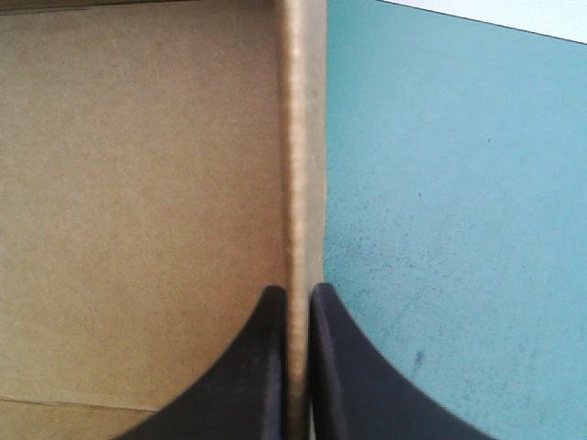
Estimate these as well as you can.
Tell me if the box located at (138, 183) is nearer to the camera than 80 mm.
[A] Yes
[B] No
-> B
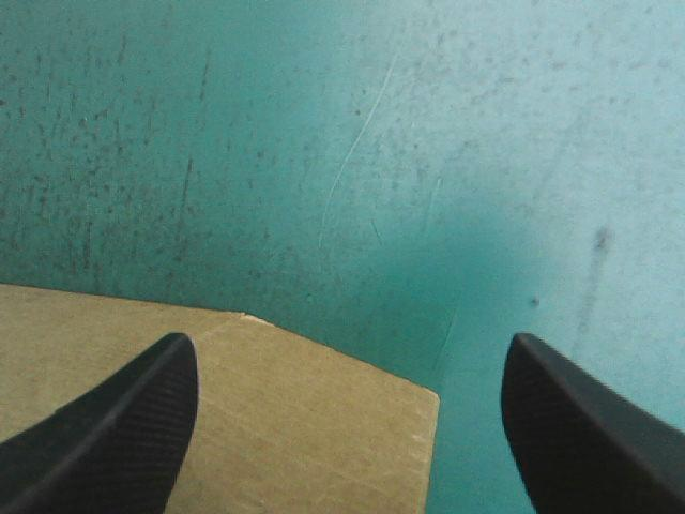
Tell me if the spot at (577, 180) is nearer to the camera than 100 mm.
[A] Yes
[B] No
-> B
